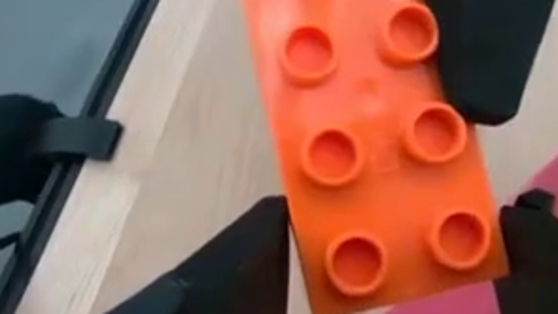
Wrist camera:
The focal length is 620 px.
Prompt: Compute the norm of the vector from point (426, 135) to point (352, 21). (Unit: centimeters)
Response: approximately 2.3 centimeters

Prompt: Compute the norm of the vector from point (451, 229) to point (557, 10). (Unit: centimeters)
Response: approximately 29.5 centimeters

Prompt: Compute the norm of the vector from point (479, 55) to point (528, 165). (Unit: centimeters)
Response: approximately 22.6 centimeters

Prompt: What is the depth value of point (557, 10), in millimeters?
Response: approximately 341 millimeters

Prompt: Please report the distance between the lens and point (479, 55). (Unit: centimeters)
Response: approximately 9.6 centimeters

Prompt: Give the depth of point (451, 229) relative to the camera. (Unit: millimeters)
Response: approximately 98 millimeters

